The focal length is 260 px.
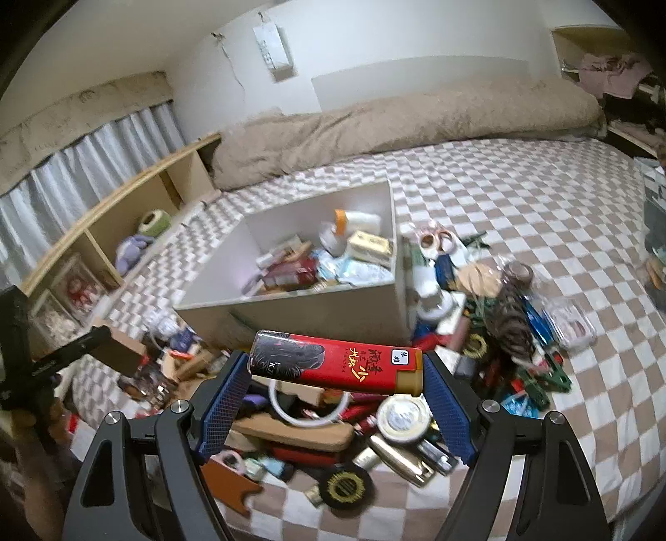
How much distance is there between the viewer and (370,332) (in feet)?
0.901

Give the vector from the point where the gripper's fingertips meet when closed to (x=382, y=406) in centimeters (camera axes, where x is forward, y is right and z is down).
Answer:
(10.1, 4.5, 8.2)

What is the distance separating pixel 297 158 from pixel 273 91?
50.9 centimetres

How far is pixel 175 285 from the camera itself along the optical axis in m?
0.599

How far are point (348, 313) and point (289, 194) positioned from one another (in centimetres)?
71.4

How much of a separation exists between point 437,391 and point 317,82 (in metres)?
1.401

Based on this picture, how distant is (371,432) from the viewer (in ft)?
0.755

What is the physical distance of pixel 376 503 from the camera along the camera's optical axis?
0.170m

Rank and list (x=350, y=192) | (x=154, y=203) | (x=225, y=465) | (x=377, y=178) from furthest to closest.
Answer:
1. (x=154, y=203)
2. (x=377, y=178)
3. (x=350, y=192)
4. (x=225, y=465)

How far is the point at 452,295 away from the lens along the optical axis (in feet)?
1.006

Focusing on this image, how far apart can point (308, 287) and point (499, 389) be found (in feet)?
1.011

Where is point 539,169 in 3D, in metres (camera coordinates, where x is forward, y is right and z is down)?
(0.512, 0.592, -0.339)

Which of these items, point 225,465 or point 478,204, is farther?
point 478,204

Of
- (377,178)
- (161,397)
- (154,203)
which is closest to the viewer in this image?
(161,397)

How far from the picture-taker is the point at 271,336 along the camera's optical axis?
4.51 inches

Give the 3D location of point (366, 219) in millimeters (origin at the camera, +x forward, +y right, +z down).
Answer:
(428, 54, -115)

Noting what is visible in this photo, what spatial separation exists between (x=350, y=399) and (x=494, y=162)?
0.775 metres

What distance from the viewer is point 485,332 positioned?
257 millimetres

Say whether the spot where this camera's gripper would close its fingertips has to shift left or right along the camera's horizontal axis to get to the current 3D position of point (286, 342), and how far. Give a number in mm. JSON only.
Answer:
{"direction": "left", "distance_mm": 23}

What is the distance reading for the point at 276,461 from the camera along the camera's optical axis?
0.723ft

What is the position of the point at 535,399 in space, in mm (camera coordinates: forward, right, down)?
(171, 189, 107)

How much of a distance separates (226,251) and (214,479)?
0.377 meters

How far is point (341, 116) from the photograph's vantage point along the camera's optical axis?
957 mm

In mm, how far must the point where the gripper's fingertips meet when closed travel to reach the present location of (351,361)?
22

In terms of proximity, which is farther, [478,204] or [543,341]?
[478,204]

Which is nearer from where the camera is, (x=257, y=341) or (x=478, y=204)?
(x=257, y=341)

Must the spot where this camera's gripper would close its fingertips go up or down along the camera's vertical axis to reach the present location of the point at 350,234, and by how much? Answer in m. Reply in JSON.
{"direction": "up", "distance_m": 0.124}
